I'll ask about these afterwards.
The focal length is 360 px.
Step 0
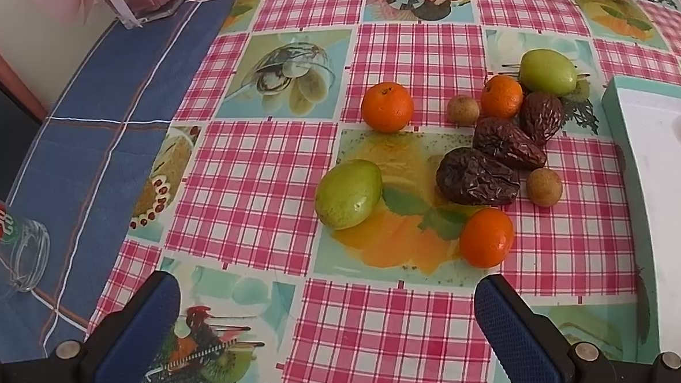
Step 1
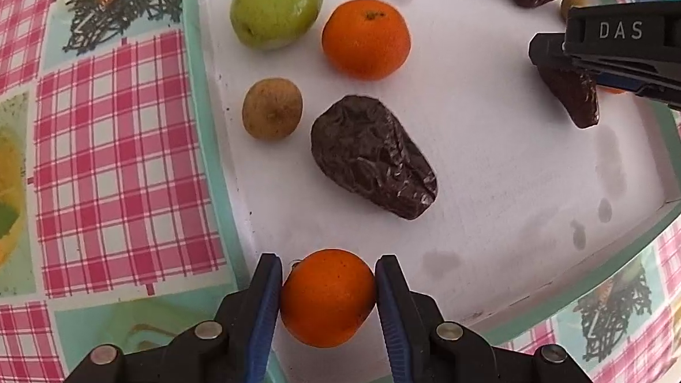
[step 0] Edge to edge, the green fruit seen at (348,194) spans 5.1 centimeters.
